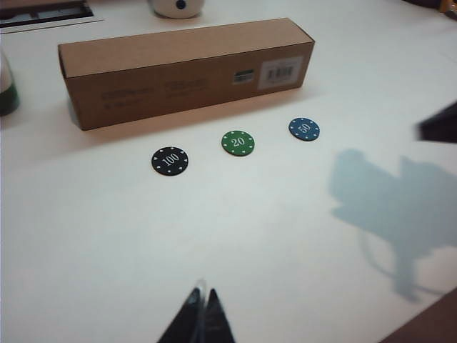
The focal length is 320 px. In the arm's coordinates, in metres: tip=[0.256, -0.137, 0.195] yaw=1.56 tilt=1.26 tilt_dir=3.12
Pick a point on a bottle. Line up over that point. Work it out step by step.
Bottle: pixel (8, 93)
Going straight down, the gripper lands: below the image
Error right in the image: about -0.231 m
Error up in the image: about 0.258 m
Image right, in the arm's axes = (cos(yaw), sin(yaw)) = (cos(1.56), sin(1.56)) = (0.011, 1.000)
Image up, in the arm's axes = (-sin(yaw), cos(yaw)) = (-1.000, 0.011)
Move = error right * image right + error up * image up = -0.231 * (0.011, 1.000) + 0.258 * (-1.000, 0.011) = (-0.261, -0.228) m
Target = tip + move = (0.256, -0.137) + (-0.261, -0.228) = (-0.005, -0.365) m
Length of the move = sqrt((-0.261)^2 + (-0.228)^2) = 0.347 m
Lined up before moving (within 0.02 m)? 0.347 >= 0.02, so no
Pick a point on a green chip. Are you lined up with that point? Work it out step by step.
Green chip: pixel (237, 142)
Going straight down, the gripper lands: below the image
Error right in the image: about 0.017 m
Error up in the image: about 0.242 m
Image right, in the arm's axes = (cos(yaw), sin(yaw)) = (cos(1.56), sin(1.56)) = (0.011, 1.000)
Image up, in the arm's axes = (-sin(yaw), cos(yaw)) = (-1.000, 0.011)
Move = error right * image right + error up * image up = 0.017 * (0.011, 1.000) + 0.242 * (-1.000, 0.011) = (-0.242, 0.020) m
Target = tip + move = (0.256, -0.137) + (-0.242, 0.020) = (0.014, -0.117) m
Length of the move = sqrt((-0.242)^2 + 0.020^2) = 0.243 m
Lined up (within 0.02 m)? 0.243 >= 0.02, so no
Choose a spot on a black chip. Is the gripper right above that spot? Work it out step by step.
Black chip: pixel (170, 161)
Going straight down, the gripper lands: below the image
Error right in the image: about -0.054 m
Error up in the image: about 0.206 m
Image right, in the arm's axes = (cos(yaw), sin(yaw)) = (cos(1.56), sin(1.56)) = (0.011, 1.000)
Image up, in the arm's axes = (-sin(yaw), cos(yaw)) = (-1.000, 0.011)
Move = error right * image right + error up * image up = -0.054 * (0.011, 1.000) + 0.206 * (-1.000, 0.011) = (-0.207, -0.052) m
Target = tip + move = (0.256, -0.137) + (-0.207, -0.052) = (0.049, -0.189) m
Length of the move = sqrt((-0.207)^2 + (-0.052)^2) = 0.213 m
Lined up (within 0.02 m)? 0.213 >= 0.02, so no
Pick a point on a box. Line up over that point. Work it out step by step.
Box: pixel (133, 78)
Going straight down, the gripper lands: below the image
Error right in the image: about -0.095 m
Error up in the image: about 0.263 m
Image right, in the arm's axes = (cos(yaw), sin(yaw)) = (cos(1.56), sin(1.56)) = (0.011, 1.000)
Image up, in the arm's axes = (-sin(yaw), cos(yaw)) = (-1.000, 0.011)
Move = error right * image right + error up * image up = -0.095 * (0.011, 1.000) + 0.263 * (-1.000, 0.011) = (-0.264, -0.092) m
Target = tip + move = (0.256, -0.137) + (-0.264, -0.092) = (-0.008, -0.229) m
Length of the move = sqrt((-0.264)^2 + (-0.092)^2) = 0.280 m
Lined up before moving (within 0.02 m)? 0.280 >= 0.02, so no
